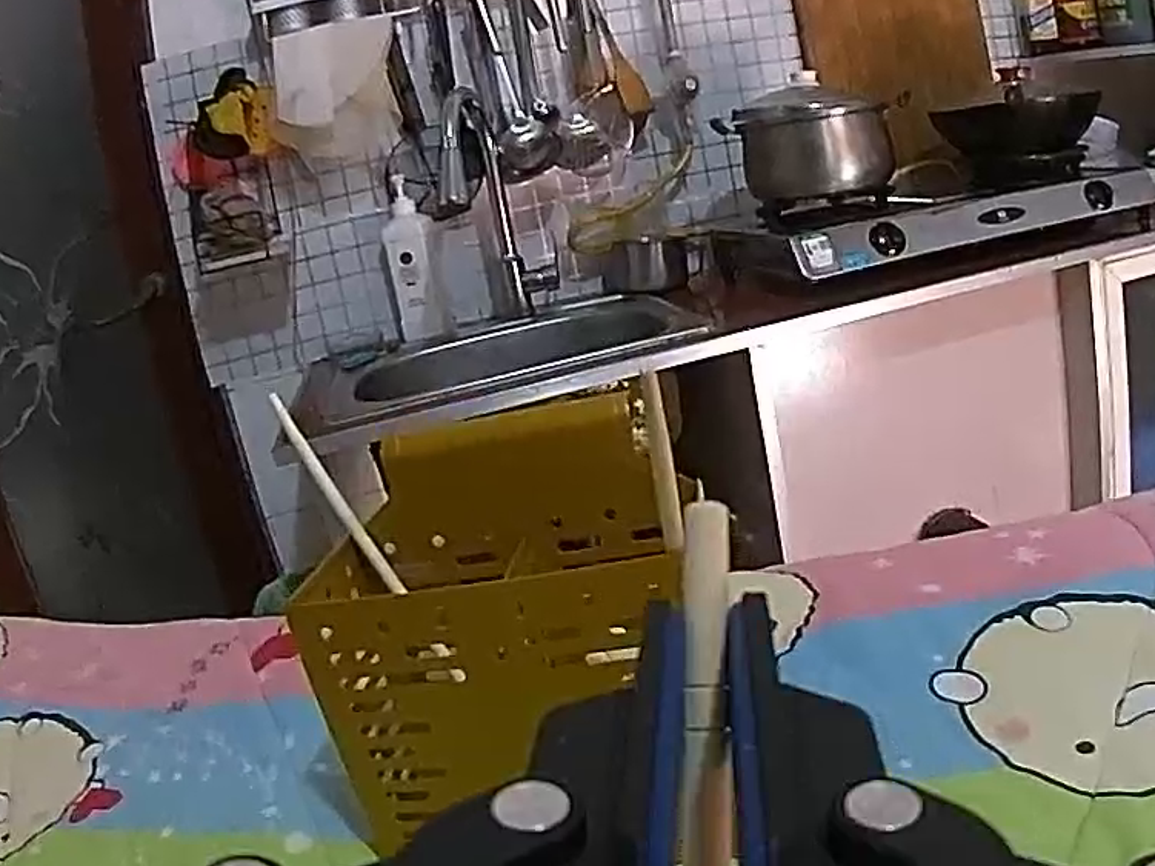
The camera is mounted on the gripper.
Prompt: For my lab report, what is the width of the pot near x=811, y=145? I need it in cm.
Response: 24.0 centimetres

Prompt: Is the pot near x=811, y=145 nearer the camera than the yellow basket near x=520, y=528, or is it the reverse?
Response: the yellow basket

Prompt: How far apart are the yellow basket near x=520, y=528 and the pot near x=811, y=145 in real space, point to point? I need it in cm.
Response: 113.6 centimetres

